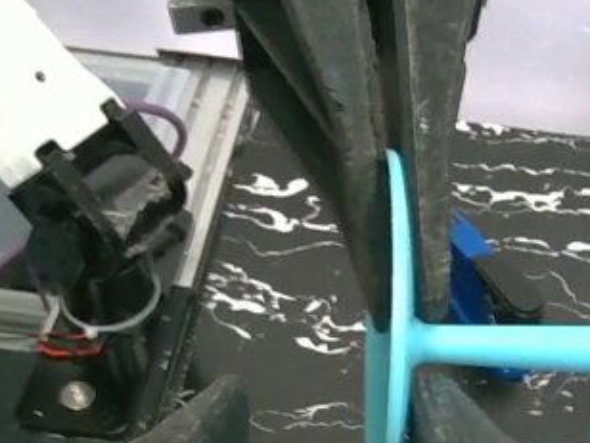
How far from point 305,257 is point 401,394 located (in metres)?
0.439

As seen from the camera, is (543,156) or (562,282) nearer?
(562,282)

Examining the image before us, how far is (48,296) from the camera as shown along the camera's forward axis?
1.636 ft

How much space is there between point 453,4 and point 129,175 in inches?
12.28

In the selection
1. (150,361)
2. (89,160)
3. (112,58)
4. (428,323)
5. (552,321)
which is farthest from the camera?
(112,58)

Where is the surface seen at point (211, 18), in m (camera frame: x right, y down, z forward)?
(-0.020, -0.050, 0.195)

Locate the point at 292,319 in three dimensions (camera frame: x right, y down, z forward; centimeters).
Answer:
(-0.2, 6.9, 52.6)

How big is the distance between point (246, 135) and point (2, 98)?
0.963 ft

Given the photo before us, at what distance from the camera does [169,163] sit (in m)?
0.445

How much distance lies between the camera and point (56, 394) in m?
0.470

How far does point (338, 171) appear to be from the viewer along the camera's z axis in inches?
6.18

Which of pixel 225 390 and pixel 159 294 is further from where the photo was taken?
pixel 159 294

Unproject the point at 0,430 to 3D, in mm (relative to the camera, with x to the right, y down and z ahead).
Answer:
(-176, 126, 458)

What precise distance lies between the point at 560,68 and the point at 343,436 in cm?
41.3

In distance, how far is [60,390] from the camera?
1.550 ft

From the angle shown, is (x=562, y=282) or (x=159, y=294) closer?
(x=159, y=294)

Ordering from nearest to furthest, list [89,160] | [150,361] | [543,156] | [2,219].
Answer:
[89,160] → [150,361] → [2,219] → [543,156]

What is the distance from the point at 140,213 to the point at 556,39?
0.426 m

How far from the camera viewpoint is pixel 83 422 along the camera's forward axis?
0.456m

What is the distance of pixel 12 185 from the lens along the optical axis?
1.378 ft

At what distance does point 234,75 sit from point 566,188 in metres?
0.325

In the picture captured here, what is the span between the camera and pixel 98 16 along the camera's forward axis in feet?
2.428

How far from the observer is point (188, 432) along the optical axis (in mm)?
106
